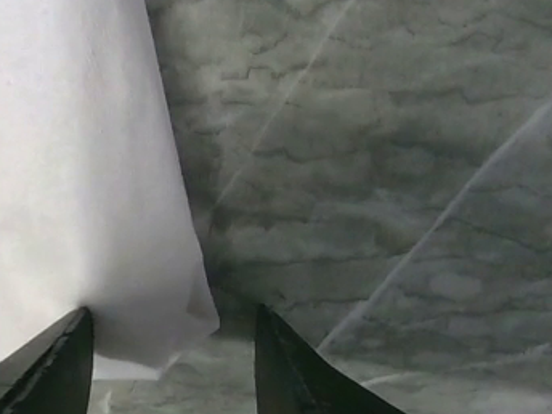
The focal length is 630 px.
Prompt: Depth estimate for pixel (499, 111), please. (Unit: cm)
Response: 12.0

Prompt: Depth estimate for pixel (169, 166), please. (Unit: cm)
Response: 12.4

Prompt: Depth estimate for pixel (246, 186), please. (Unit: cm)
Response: 13.2

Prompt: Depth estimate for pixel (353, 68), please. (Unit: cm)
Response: 11.8

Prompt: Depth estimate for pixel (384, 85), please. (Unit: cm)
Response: 11.9

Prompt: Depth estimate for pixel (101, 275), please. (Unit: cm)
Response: 13.3

